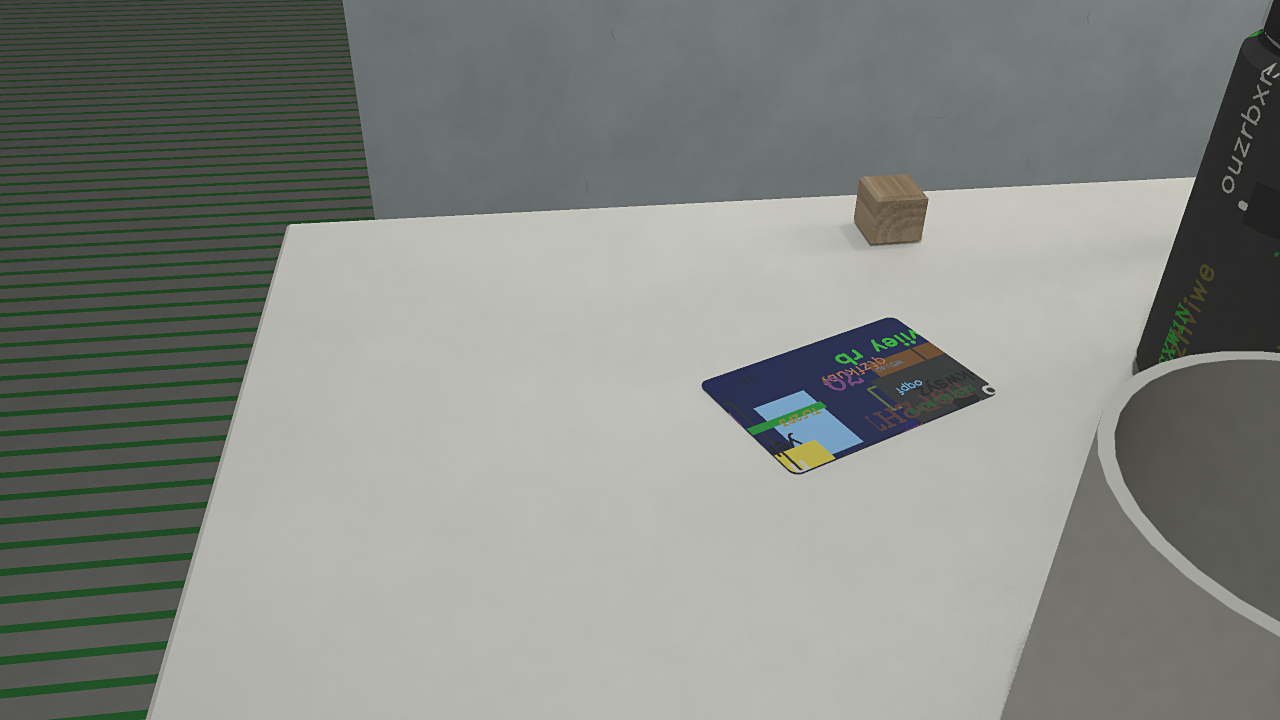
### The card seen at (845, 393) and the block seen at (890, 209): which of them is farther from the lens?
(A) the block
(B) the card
A

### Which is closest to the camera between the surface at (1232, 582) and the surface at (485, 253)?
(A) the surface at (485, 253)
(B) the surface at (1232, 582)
B

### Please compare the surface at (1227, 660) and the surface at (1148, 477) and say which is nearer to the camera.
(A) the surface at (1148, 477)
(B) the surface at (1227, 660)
B

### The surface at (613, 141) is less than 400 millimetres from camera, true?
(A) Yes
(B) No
B

